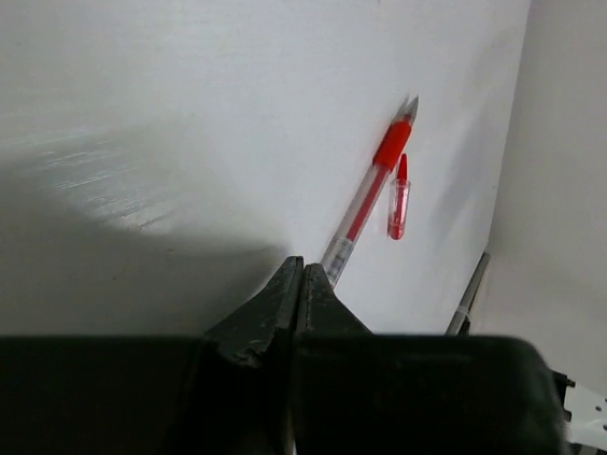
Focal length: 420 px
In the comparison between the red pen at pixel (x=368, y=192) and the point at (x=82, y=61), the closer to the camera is the point at (x=82, y=61).
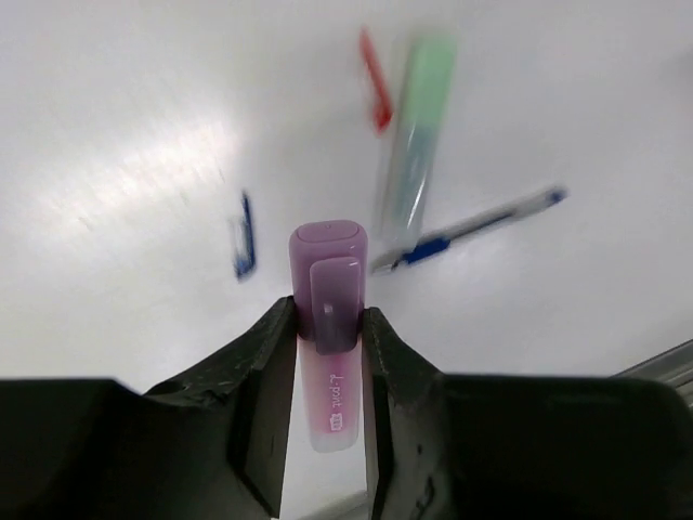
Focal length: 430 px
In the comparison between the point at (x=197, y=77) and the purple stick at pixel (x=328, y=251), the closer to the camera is the purple stick at pixel (x=328, y=251).
